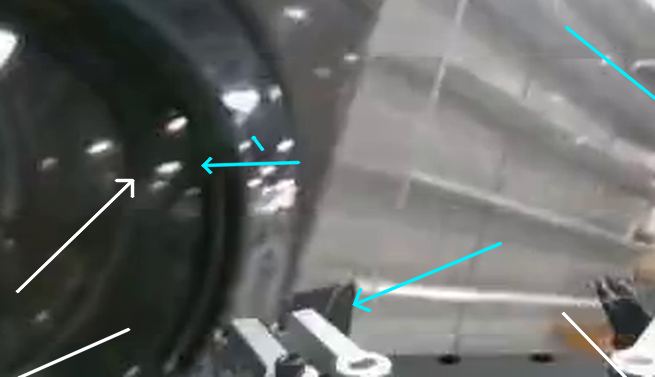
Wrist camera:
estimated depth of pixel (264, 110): 66.4 cm
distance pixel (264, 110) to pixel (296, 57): 6.2 cm
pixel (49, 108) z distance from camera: 59.3 cm
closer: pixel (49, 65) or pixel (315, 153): pixel (49, 65)
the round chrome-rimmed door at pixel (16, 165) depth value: 59.0 cm
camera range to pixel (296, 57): 66.7 cm
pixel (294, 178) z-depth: 71.6 cm
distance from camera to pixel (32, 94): 57.9 cm
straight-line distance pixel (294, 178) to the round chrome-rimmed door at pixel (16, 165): 25.2 cm
